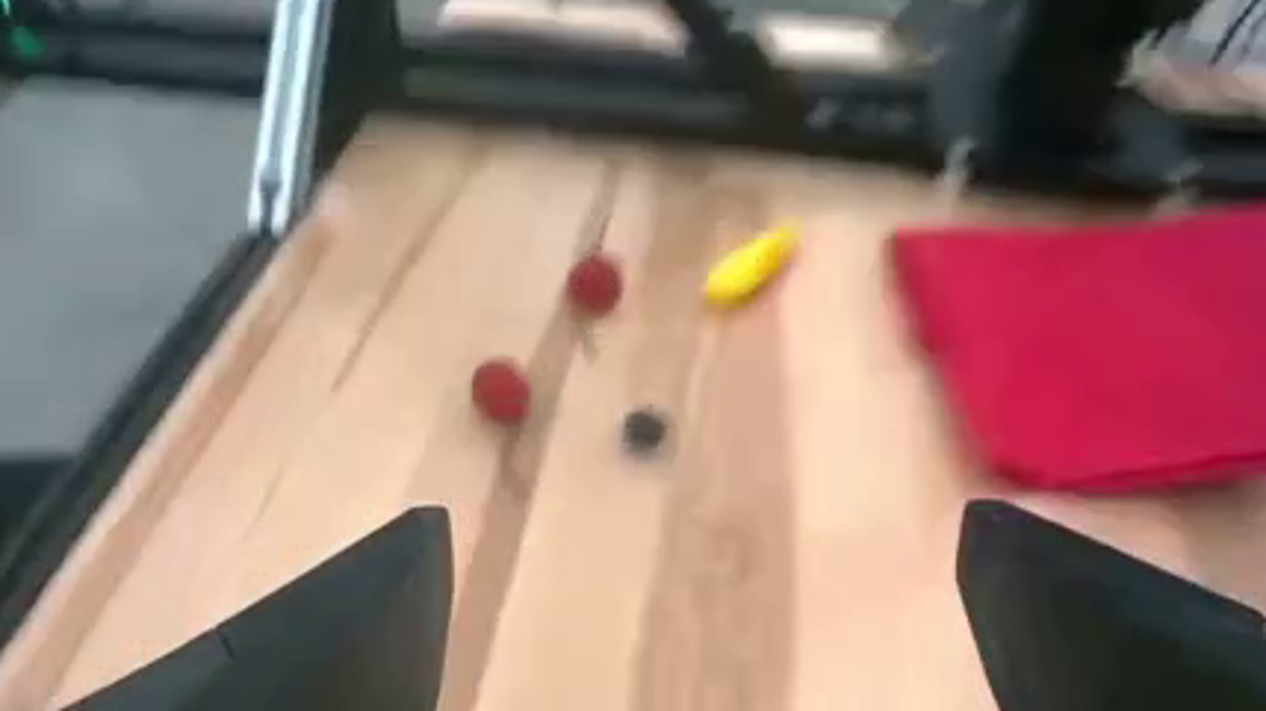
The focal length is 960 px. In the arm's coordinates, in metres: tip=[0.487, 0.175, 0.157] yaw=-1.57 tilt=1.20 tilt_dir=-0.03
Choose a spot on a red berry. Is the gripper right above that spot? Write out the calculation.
Red berry: pixel (500, 385)
Where the gripper would land: below the image
Offset right in the image: about -0.043 m
Offset up in the image: about 0.190 m
Image right, in the arm's axes = (cos(yaw), sin(yaw)) = (cos(-1.57), sin(-1.57)) = (0.001, -1.000)
Image up, in the arm's axes = (-sin(yaw), cos(yaw)) = (1.000, 0.001)
Move = offset right * image right + offset up * image up = -0.043 * (0.001, -1.000) + 0.190 * (1.000, 0.001) = (0.190, 0.043) m
Target = tip + move = (0.487, 0.175) + (0.190, 0.043) = (0.677, 0.218) m
Distance to move = sqrt(0.190^2 + 0.043^2) = 0.195 m
Lined up (within 0.02 m)? 0.195 >= 0.02, so no
